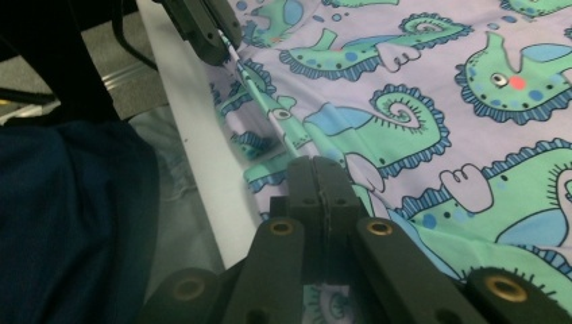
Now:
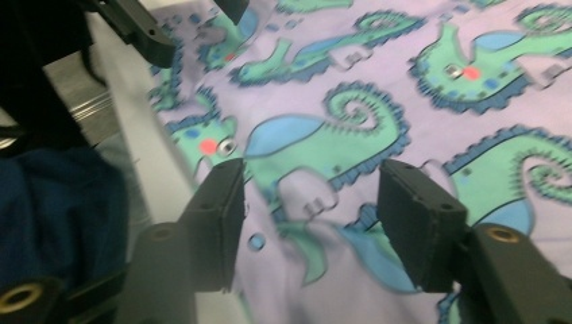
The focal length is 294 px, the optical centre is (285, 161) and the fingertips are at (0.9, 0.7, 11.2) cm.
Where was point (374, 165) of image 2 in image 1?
[416, 161]
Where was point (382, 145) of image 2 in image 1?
[424, 144]
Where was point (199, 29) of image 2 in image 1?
[246, 15]
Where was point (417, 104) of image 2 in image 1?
[460, 110]
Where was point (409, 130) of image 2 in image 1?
[450, 134]
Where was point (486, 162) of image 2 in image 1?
[523, 171]
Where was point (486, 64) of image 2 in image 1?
[532, 75]
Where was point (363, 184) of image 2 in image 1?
[405, 177]
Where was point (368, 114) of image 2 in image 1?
[412, 115]
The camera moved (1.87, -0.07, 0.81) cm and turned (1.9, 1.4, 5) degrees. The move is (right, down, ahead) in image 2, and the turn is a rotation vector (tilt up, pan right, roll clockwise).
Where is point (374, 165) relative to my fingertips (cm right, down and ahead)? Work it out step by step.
Match in image 1: (416, 161)
Lens distortion: small
Without the rotation = (416, 161) rotated by (-1.9, -1.4, -5) degrees = (407, 160)
Disparity in x = 407 - 374 = 33 px
Pixels from centre = 407 - 285 = 122 px
Depth = (focal length * move right - pixels from centre * move ahead) / disparity = (294 * 1.87 - 122 * 0.81) / 33 = (549.78 - 98.82) / 33 = 450.96 / 33 = 13.7 cm
Right of the camera = (x - centre x) * depth / focal length = (374 - 285) * 13.7 / 294 = 4.1 cm
Down from the camera = (y - centre y) * depth / focal length = (165 - 161) * 13.7 / 294 = 0.2 cm
From the fingertips = (right, down, depth) - fingertips = (4.1, 0.2, 13.7) - (0.9, 0.7, 11.2) = (3.2, -0.5, 2.5) cm
Is that point where the fingertips would close? no
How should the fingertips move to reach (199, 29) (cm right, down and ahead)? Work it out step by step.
Match in image 1: (246, 15)
Lens distortion: small
Without the rotation = (246, 15) rotated by (-1.9, -1.4, -5) degrees = (227, 31)
Disparity in x = 227 - 199 = 28 px
Pixels from centre = 227 - 285 = -58 px
Depth = (focal length * move right - pixels from centre * move ahead) / disparity = (294 * 1.87 - (-58) * 0.81) / 28 = (549.78 - (-46.98)) / 28 = 596.76 / 28 = 21.3 cm
Right of the camera = (x - centre x) * depth / focal length = (199 - 285) * 21.3 / 294 = -6.2 cm
Down from the camera = (y - centre y) * depth / focal length = (29 - 161) * 21.3 / 294 = -9.6 cm
From the fingertips = (right, down, depth) - fingertips = (-6.2, -9.6, 21.3) - (0.9, 0.7, 11.2) = (-7.1, -10.3, 10.1) cm
Is that point where the fingertips would close? no
